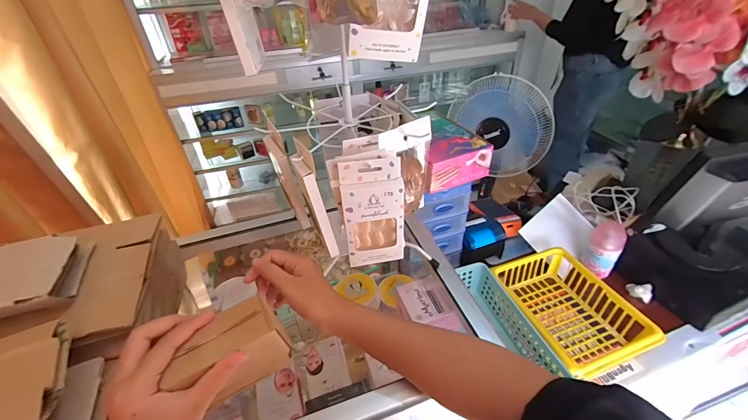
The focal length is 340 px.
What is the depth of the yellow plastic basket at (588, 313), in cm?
68.2
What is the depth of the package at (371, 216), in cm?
39.3
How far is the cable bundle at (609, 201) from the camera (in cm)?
90.1
